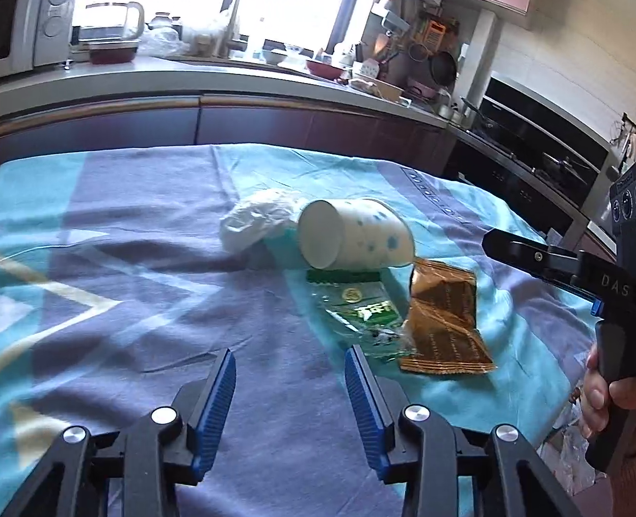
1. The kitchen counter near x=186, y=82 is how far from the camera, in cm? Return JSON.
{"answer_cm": 48.7}
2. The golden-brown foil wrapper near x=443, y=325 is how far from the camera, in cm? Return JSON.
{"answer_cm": 22.0}
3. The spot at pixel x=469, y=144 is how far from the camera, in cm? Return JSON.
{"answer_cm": 143.4}
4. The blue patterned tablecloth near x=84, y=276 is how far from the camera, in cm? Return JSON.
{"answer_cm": 16.3}
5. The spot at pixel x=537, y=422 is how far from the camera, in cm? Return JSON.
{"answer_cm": 18.3}
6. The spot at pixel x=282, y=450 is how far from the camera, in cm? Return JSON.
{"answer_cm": 12.8}
